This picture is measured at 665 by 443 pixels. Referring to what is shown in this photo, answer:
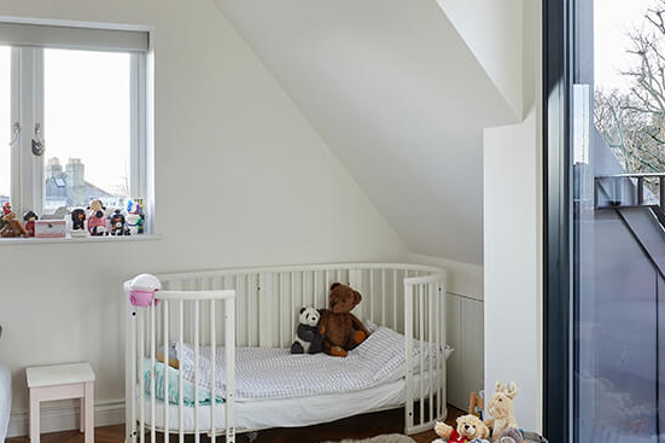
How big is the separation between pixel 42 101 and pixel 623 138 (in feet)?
9.05

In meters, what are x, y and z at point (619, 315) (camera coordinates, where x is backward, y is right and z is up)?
(-2.35, 0.85, -0.28)

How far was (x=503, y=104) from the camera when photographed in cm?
258

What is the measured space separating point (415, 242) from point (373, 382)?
104cm

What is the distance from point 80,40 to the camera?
150 inches

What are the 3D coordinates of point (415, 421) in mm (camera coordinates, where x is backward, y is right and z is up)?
(-3776, 393, -944)

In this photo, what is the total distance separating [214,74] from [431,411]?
77.9 inches

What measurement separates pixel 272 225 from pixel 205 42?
1.01 metres

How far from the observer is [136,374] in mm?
3402

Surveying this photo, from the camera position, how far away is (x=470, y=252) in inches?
153

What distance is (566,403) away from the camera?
2.50m

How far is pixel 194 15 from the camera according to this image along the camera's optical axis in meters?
3.95

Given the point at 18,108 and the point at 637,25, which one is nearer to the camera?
the point at 637,25

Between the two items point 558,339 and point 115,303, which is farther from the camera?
point 115,303

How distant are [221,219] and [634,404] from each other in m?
2.32

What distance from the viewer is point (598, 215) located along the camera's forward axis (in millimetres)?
2387

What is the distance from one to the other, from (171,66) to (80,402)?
1.68m

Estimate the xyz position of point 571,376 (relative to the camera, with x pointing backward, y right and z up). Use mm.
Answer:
(-2487, 744, -479)

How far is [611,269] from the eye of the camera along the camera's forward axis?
2366mm

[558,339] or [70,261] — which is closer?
[558,339]

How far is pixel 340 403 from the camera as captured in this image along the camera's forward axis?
3.47m
